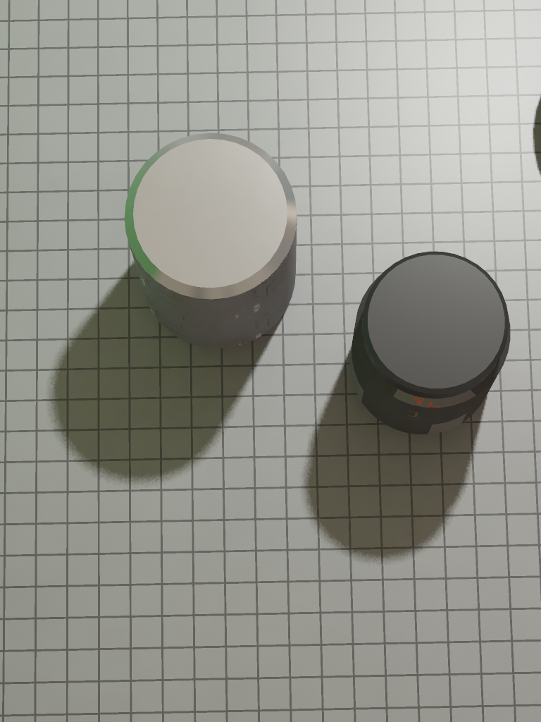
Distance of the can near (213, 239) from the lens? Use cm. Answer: Approximately 82 centimeters.
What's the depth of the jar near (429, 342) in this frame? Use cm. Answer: Approximately 83 centimeters.
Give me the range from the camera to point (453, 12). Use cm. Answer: Approximately 96 centimeters.
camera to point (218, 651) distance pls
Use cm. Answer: Approximately 90 centimeters.
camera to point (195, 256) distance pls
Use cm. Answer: Approximately 82 centimeters.
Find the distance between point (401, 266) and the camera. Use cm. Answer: Approximately 83 centimeters.
